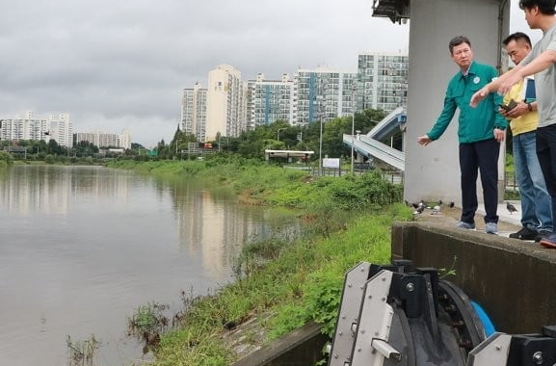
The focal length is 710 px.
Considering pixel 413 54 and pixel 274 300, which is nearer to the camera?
pixel 274 300

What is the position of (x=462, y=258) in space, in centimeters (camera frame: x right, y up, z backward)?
(107, -44, -407)

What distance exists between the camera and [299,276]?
343 inches

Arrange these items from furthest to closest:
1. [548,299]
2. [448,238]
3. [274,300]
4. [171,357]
[274,300] → [171,357] → [448,238] → [548,299]

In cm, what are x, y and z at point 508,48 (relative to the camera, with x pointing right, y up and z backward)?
(161, 94, -489)

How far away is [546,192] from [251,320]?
14.6ft

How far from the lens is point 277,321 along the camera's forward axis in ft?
18.3

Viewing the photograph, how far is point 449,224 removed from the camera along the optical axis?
508cm

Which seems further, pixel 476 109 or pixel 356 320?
pixel 476 109

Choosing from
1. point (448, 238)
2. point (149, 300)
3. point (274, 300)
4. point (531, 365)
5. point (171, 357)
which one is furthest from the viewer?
point (149, 300)

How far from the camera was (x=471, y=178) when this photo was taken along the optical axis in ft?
16.9

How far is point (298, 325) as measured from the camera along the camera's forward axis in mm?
5061

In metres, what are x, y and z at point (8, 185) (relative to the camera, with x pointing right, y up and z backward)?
(-17.37, -0.19, -48.00)

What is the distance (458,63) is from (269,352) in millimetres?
2475

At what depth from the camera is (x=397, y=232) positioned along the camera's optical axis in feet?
17.2

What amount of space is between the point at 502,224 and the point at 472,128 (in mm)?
2965

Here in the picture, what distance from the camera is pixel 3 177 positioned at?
2424 inches

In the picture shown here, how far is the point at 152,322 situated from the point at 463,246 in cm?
590

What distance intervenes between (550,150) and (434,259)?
106cm

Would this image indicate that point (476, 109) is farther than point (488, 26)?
No

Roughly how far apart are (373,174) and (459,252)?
17542 millimetres

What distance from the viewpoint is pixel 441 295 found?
3654 mm

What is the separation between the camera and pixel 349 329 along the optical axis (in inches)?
144
